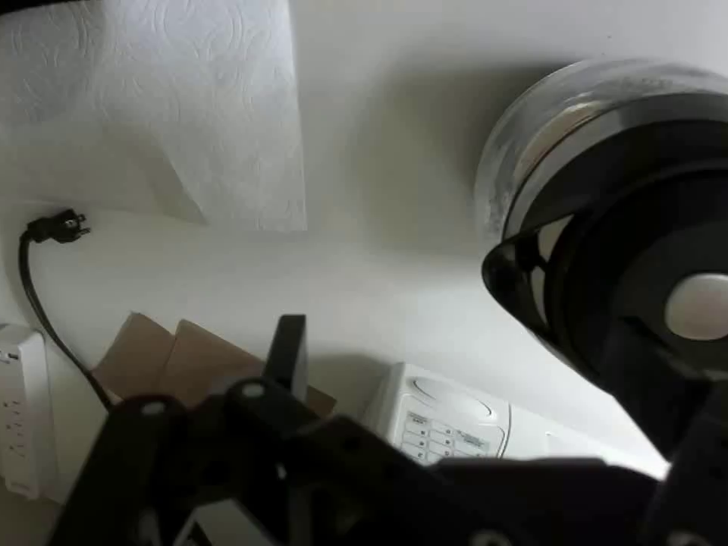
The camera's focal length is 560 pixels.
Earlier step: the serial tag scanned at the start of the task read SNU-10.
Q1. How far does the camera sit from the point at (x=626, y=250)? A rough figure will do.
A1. Looks like 8 inches.

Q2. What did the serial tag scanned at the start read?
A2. SNU-10

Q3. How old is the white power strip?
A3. The photo can't show how old the power strip is.

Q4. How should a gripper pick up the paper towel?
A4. Pinch it gently by an edge or corner and lift slowly so it doesn't tear.

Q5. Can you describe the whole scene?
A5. A white surface is seen from above, with a textured paper towel at the upper left and a large round object with a black top at the right. Along the lower part are a black power cord with a plug, a white power strip, some brown pieces and a white device with a labelled panel. Dark gripper parts block some of the view at the bottom.

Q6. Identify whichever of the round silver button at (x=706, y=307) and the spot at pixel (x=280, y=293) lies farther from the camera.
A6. I think the spot at pixel (x=280, y=293).

